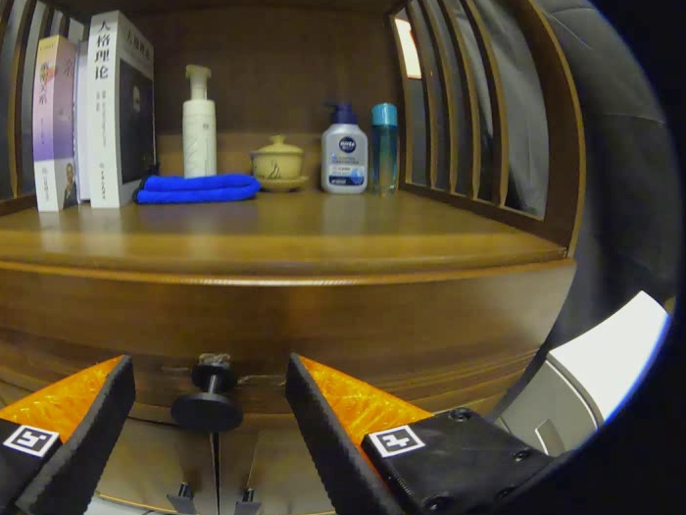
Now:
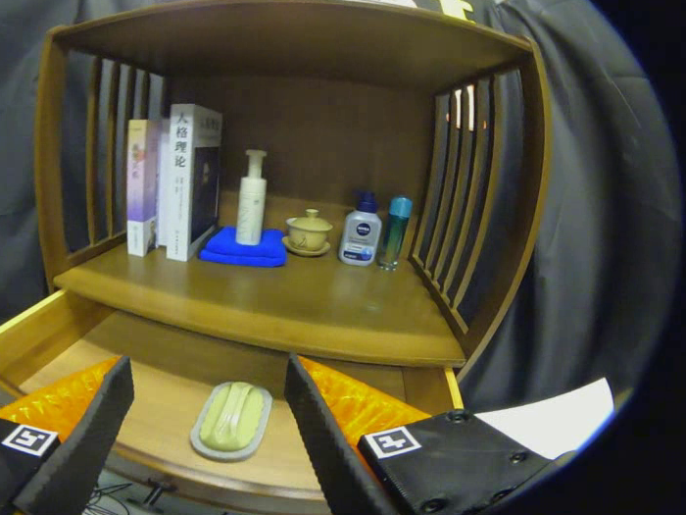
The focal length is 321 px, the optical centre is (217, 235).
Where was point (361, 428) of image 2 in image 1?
on the gripper
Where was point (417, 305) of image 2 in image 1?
[455, 217]
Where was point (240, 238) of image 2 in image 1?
[190, 175]
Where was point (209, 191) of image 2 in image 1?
[142, 128]
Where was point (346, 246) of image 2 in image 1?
[330, 169]
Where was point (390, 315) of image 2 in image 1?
[437, 225]
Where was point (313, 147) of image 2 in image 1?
[262, 75]
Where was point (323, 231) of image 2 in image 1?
[298, 155]
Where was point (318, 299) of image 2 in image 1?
[331, 220]
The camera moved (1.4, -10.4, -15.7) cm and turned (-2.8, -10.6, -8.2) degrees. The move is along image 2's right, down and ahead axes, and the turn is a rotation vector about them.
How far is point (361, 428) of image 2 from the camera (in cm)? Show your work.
Match in image 1: it moves with the camera, so can't triangulate
Depth ≈ 7.7 cm
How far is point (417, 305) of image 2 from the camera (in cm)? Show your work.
Match in image 1: (455, 217)
Lens distortion: too large to triangulate
Depth ≈ 36.8 cm
